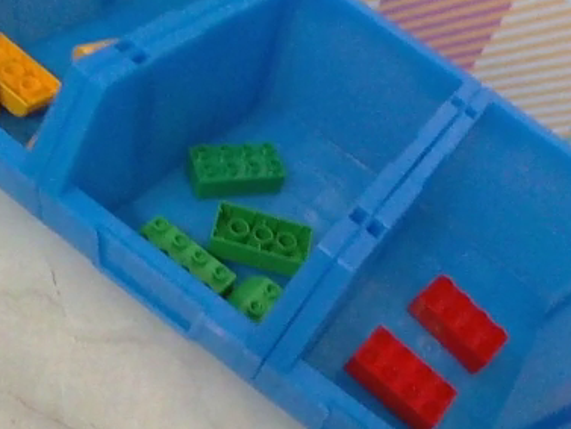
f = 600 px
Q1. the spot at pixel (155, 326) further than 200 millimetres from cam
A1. yes

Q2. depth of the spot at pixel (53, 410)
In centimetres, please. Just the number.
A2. 30.7

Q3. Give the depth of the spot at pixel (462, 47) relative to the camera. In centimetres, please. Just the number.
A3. 45.9

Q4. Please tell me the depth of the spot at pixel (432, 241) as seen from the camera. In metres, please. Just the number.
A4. 0.454

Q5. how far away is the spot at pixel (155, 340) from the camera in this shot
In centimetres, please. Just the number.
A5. 34.6

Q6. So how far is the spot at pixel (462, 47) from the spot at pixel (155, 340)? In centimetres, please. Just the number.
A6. 31.1

